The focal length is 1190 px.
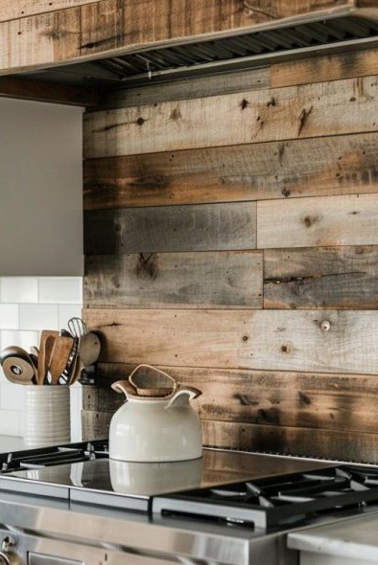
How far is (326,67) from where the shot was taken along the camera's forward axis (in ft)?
8.93

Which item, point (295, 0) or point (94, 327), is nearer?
point (295, 0)

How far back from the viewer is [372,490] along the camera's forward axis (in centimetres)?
226

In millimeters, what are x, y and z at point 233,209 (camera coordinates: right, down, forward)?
(110, -180, 2923)

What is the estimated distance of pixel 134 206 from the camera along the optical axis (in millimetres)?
3167

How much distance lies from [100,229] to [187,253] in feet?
1.09

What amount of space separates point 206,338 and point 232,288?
153 millimetres

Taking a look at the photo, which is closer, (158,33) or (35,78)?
(158,33)

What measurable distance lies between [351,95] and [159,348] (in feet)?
2.78

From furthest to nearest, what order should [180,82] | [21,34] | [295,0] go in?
[180,82] → [21,34] → [295,0]

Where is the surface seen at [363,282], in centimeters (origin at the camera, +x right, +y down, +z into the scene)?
(39, 0, 267)

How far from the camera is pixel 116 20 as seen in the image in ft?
7.74

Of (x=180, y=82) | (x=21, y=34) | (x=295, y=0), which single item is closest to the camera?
(x=295, y=0)

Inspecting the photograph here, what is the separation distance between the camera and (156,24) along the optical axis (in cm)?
229

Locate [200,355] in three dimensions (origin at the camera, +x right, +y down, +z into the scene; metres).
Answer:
(0.03, 0.19, 3.00)

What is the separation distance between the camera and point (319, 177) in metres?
2.74

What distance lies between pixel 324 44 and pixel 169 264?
74cm

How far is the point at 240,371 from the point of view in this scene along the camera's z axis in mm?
2913

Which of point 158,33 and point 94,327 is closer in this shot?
point 158,33

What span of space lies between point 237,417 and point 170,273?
1.38 feet

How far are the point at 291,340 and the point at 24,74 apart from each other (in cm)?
92

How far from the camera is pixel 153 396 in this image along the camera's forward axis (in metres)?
2.56

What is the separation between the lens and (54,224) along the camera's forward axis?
10.5 feet
